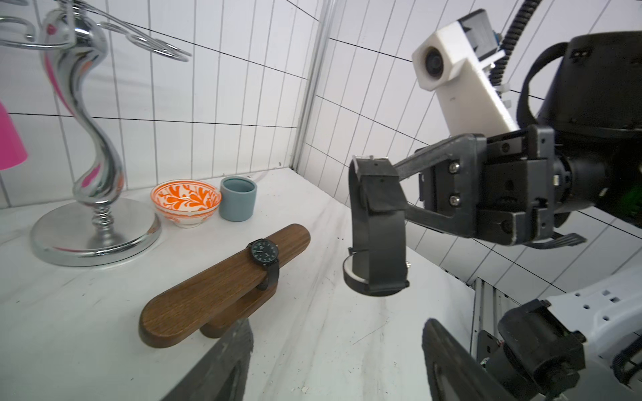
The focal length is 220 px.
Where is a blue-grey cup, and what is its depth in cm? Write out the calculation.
Location: (235, 209)
Edges: (237, 221), (239, 176)
Span in the image = √((239 - 237)² + (221 - 176)²) = 45 px
True span ≈ 9.8 cm
Distance = focal length · true span / span in the image = 220 · 9.8 / 45 = 47.9 cm
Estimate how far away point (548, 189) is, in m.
0.13
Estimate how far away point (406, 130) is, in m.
0.66
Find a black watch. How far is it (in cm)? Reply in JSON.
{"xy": [264, 249], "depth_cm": 32.9}
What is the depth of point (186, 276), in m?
0.35
